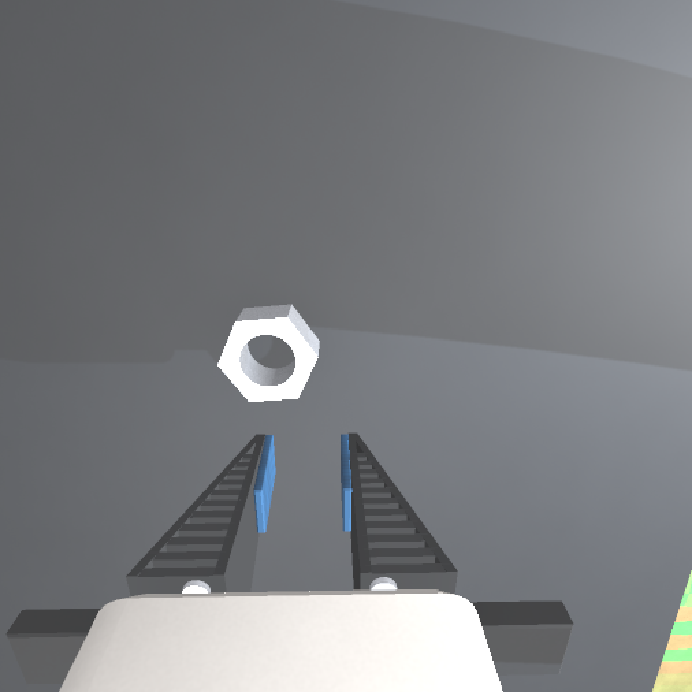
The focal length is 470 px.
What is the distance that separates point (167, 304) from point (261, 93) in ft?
0.324

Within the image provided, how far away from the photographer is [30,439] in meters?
0.241

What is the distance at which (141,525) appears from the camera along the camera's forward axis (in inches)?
10.31

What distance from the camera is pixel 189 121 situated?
190mm

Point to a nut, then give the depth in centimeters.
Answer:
(260, 375), 21.8 centimeters

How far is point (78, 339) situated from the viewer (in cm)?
22.2

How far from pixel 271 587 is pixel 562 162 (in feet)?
0.892

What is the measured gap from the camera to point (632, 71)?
0.187m

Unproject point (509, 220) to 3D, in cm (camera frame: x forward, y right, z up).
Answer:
(20.6, 7.0, 5.4)

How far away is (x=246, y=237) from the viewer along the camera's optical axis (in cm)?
20.6

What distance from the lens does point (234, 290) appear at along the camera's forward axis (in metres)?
0.215

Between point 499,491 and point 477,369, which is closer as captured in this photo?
point 477,369

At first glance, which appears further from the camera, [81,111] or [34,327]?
[34,327]

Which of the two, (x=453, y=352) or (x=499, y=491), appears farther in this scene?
(x=499, y=491)

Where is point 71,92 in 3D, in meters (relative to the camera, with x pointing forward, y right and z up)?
(0.185, -0.108, 0.100)

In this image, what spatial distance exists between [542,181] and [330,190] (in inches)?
3.50

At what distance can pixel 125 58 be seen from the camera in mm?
181

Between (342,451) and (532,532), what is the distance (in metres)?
0.182
